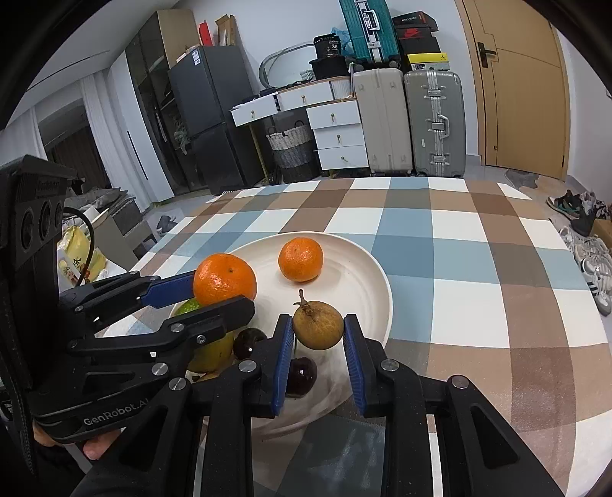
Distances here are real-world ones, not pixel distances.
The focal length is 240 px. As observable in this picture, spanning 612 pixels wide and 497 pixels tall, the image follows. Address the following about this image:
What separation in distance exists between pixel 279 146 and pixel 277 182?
34.6 centimetres

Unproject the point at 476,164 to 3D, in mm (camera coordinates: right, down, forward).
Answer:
(1306, -824, 1477)

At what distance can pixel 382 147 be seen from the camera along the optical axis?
1331 millimetres

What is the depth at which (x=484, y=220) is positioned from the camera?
9.17 inches

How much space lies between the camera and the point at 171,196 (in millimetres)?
2610

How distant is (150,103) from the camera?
166.1cm

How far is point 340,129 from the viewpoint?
4.432 ft

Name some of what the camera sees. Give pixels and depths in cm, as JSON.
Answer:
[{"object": "small brown pear-like fruit", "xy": [318, 324], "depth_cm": 10.8}]

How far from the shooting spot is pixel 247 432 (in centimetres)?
5.3

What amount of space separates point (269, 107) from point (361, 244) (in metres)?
1.58

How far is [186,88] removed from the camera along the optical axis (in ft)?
4.54

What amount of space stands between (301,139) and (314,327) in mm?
1730

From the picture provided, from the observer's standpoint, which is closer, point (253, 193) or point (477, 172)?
point (253, 193)

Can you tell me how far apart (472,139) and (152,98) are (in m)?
3.21

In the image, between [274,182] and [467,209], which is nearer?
[467,209]

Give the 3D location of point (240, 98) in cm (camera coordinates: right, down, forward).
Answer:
(-68.5, -147.2, 161.4)

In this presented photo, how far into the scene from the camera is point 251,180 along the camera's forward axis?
76.84 inches

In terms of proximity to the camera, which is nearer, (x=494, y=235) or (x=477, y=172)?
(x=494, y=235)
